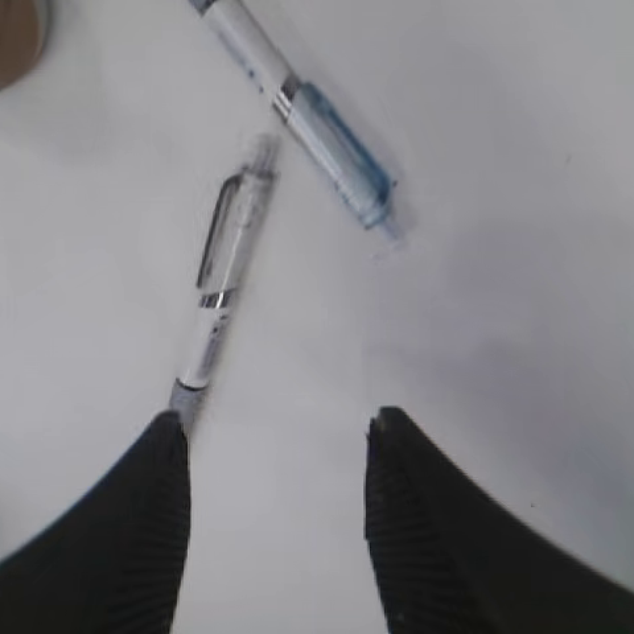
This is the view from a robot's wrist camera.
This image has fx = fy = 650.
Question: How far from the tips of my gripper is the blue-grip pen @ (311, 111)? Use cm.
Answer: 11.5

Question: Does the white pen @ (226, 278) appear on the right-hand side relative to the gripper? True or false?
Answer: false

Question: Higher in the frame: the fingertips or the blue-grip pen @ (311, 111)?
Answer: the blue-grip pen @ (311, 111)

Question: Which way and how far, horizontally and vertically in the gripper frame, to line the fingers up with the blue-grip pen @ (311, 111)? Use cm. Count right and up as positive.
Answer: (1.4, 4.1)

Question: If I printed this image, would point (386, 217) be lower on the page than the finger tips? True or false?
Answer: false

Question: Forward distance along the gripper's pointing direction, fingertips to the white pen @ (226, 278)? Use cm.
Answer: 11.0

